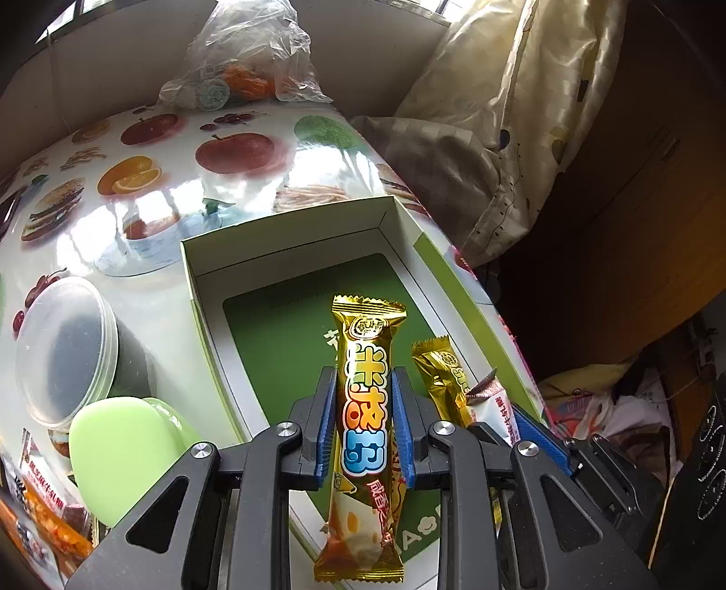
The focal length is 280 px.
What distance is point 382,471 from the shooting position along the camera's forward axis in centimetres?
9.2

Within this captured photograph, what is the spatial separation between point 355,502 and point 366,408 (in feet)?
0.12

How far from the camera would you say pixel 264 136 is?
0.25 meters

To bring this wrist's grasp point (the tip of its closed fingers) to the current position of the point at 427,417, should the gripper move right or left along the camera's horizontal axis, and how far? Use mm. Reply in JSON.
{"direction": "right", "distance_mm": 22}

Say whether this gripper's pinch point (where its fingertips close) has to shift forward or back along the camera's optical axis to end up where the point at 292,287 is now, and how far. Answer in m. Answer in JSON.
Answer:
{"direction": "forward", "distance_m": 0.042}

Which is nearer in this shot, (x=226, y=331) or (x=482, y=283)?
(x=226, y=331)

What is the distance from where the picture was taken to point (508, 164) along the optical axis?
15.97 inches

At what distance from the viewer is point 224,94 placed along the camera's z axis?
254mm

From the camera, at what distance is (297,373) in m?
0.15

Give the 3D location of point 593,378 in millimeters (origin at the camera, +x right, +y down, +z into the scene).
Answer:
(694, 220, 595)

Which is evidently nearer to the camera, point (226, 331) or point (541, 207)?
point (226, 331)

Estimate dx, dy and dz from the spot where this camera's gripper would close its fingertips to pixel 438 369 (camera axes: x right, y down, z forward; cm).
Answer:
(4.3, 0.1, 1.7)

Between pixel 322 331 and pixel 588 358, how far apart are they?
875 millimetres

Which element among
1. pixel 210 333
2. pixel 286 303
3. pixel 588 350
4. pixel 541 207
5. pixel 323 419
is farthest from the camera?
pixel 588 350

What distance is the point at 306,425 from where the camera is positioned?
0.265 ft

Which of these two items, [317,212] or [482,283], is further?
[482,283]

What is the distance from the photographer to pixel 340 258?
193 mm

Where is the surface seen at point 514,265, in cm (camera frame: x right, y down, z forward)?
(47.6, -12.1, 76.4)

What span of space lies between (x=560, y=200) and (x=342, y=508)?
79.5cm

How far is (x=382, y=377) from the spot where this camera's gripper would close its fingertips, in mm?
23

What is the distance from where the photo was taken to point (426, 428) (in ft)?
0.26

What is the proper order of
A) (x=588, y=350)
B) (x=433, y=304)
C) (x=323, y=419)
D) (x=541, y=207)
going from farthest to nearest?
(x=588, y=350)
(x=541, y=207)
(x=433, y=304)
(x=323, y=419)

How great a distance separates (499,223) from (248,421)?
1.741 ft

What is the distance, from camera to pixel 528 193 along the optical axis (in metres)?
0.44

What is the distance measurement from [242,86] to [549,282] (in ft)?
2.88

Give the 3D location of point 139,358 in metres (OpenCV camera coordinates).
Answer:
(-0.121, 0.029, 0.115)

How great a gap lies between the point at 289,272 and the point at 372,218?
0.07 metres
